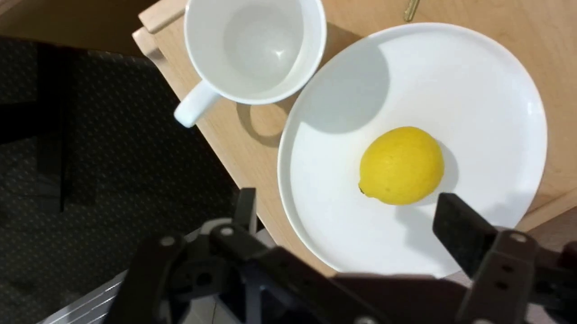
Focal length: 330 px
Okay, the white cup at (257, 59) versus the spot at (185, 129): which one's closer to the camera? white cup at (257, 59)
Tell me how far it is between the spot at (505, 293) and the yellow lemon at (400, 167). Give it in millimetres. No need to be exact. Leave out the unit. 204
The yellow lemon at (400, 167): less than 600 millimetres from camera? True or false? true
Would the round white plate at (487, 112) be more than 770 millimetres from the camera in this shot? True or false? false
